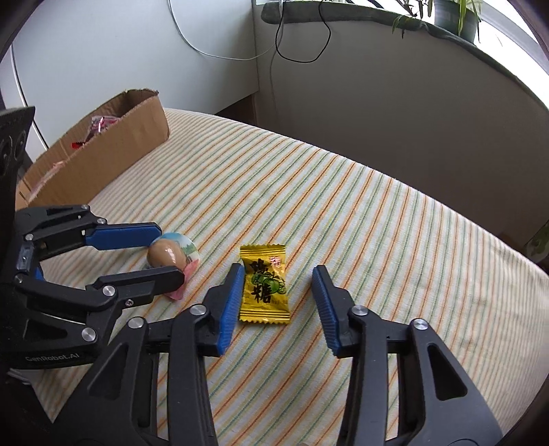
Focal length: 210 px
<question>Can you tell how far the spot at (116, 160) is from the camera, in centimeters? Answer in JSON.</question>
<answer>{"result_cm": 18.2}</answer>
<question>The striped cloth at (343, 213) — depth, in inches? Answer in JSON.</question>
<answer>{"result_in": 6.0}</answer>
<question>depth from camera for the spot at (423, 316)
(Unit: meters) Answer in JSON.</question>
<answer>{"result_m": 0.101}</answer>
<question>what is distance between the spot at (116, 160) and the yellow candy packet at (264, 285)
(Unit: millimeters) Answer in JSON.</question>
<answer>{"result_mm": 212}</answer>
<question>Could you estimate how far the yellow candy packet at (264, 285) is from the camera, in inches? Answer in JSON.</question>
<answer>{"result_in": 4.6}</answer>
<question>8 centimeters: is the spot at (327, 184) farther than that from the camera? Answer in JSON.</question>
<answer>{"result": true}</answer>
